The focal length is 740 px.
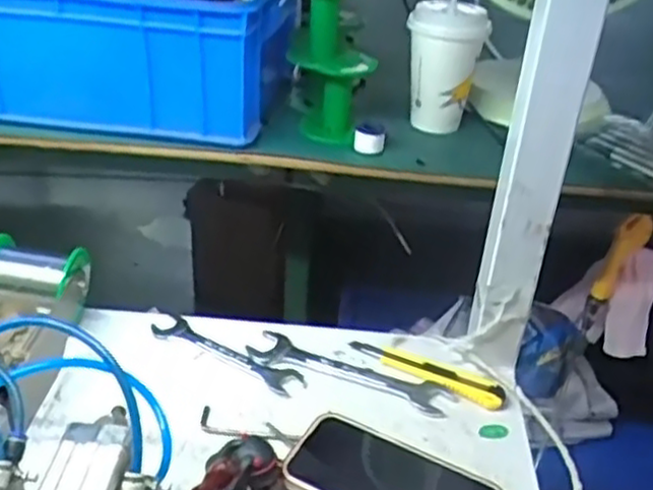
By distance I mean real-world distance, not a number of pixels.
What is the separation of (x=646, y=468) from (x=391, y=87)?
25.31 inches

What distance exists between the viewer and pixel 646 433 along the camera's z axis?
103.7cm

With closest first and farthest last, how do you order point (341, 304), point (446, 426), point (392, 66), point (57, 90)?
point (446, 426)
point (57, 90)
point (392, 66)
point (341, 304)

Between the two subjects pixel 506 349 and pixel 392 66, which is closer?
pixel 506 349

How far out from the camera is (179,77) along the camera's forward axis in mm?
635

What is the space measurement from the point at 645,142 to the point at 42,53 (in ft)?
1.858

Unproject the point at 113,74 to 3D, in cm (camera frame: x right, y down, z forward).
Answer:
(-18.6, -14.8, 64.6)

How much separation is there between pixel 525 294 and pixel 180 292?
1.246 meters

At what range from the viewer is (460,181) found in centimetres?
65.3

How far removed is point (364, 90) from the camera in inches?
33.94

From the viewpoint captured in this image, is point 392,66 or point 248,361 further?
point 392,66

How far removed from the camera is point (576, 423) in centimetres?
101.0

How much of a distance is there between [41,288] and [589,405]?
0.752 meters

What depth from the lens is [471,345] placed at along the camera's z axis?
2.080ft

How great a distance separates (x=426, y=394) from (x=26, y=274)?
0.352 metres

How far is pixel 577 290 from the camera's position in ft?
3.176

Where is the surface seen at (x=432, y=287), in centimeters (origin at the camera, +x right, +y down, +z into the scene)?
(16.2, 6.5, 112.4)

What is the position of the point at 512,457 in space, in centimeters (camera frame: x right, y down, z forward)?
(14.3, 16.4, 56.4)

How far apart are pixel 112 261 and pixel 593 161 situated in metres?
1.347

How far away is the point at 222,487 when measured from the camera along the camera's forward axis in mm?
473

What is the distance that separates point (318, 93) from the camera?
2.495 ft

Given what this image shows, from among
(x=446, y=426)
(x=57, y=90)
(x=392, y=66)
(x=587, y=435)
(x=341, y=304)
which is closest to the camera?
(x=446, y=426)

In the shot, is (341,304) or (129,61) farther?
(341,304)
